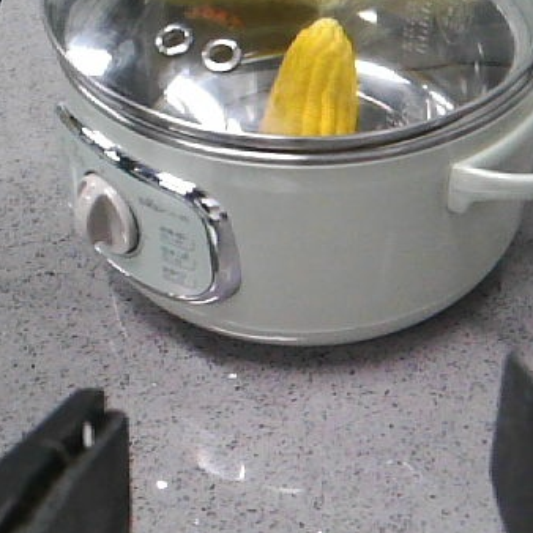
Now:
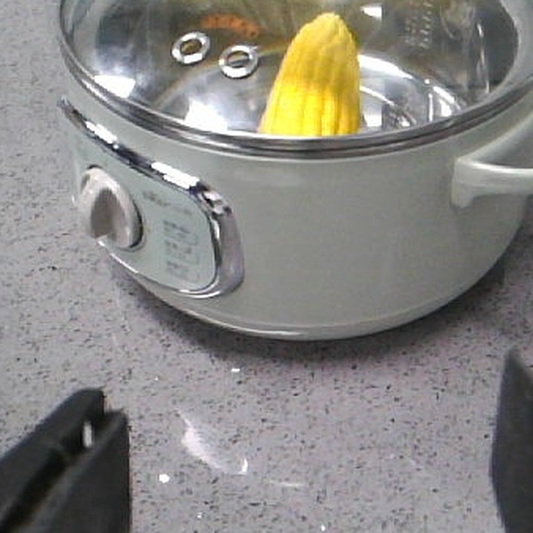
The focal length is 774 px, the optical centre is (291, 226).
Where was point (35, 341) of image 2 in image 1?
[32, 347]
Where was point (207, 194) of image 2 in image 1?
[204, 200]
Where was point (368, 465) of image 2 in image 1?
[365, 472]
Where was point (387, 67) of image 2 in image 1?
[384, 72]
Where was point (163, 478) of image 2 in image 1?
[160, 484]
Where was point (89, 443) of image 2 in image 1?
on the gripper
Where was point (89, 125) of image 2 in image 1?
[85, 131]
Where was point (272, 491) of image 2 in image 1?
[269, 497]
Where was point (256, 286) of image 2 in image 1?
[253, 291]
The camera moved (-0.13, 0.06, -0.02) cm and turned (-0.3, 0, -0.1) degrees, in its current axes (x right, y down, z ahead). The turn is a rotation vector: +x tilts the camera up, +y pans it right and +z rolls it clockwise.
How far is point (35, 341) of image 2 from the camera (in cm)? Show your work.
In image 1: (32, 347)
Lens distortion: small
Corrected for the turn = (32, 347) rotated by (0.3, 0, 0.1) degrees = (32, 342)
Disparity in x = 32 - 35 = -3 px, too small to triangulate
Depth by eye: about 40.1 cm
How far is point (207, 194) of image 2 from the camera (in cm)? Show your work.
In image 1: (204, 200)
Lens distortion: small
Corrected for the turn = (204, 200) rotated by (0.3, 0, 0.1) degrees = (204, 196)
Disparity in x = 204 - 207 = -3 px, too small to triangulate
Depth by eye: about 31.1 cm
